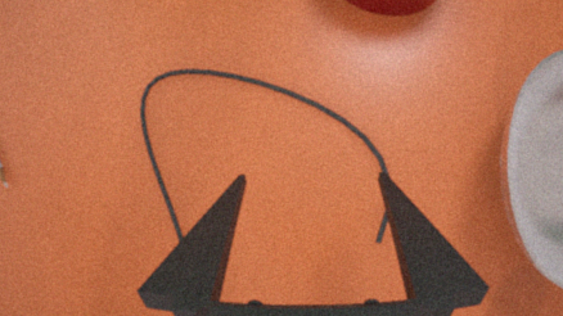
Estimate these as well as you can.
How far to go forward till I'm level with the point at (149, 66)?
10.7cm
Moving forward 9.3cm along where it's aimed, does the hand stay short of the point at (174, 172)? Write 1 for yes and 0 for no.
0
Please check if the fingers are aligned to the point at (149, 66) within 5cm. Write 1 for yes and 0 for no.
0
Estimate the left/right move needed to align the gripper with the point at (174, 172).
left 9.9cm
